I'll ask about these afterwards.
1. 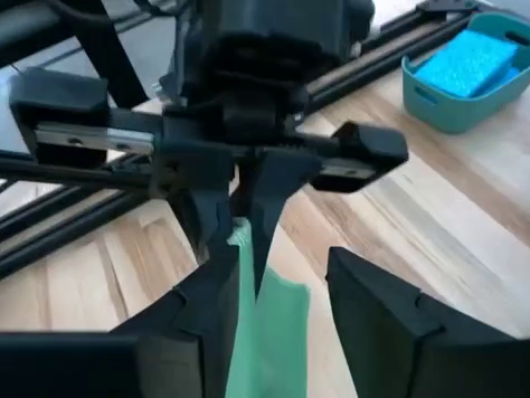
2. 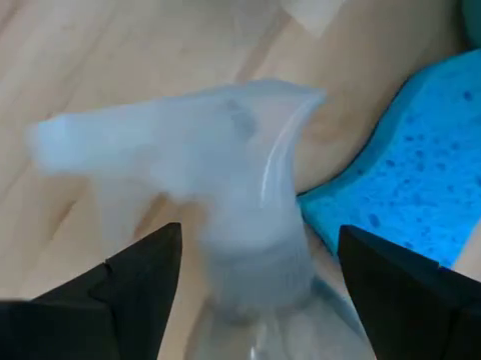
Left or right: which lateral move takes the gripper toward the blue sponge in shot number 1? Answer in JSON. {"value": "right"}
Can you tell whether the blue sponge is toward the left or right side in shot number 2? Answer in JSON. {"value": "right"}
